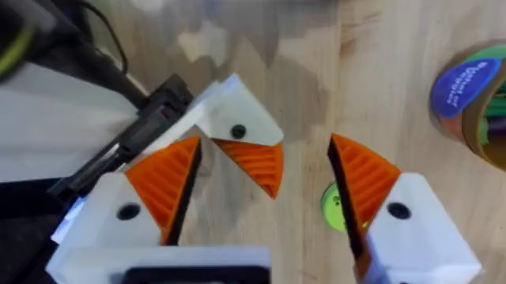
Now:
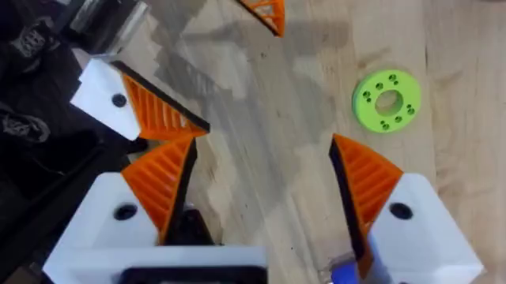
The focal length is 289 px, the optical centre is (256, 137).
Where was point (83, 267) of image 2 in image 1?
on the gripper
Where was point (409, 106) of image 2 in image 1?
hidden
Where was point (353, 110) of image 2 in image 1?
[321, 206]
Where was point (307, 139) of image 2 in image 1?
[274, 222]
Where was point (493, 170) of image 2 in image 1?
hidden
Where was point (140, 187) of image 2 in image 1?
on the gripper
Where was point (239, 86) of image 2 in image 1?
[220, 167]
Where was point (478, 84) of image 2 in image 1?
hidden
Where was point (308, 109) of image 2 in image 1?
[281, 197]
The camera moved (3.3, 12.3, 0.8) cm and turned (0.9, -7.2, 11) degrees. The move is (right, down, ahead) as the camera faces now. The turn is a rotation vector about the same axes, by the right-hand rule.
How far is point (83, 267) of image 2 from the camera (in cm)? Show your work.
Match in image 1: it moves with the camera, so can't triangulate
Depth ≈ 9.5 cm
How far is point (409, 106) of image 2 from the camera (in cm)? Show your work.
Match in image 1: hidden, so can't triangulate
Depth ≈ 39.2 cm
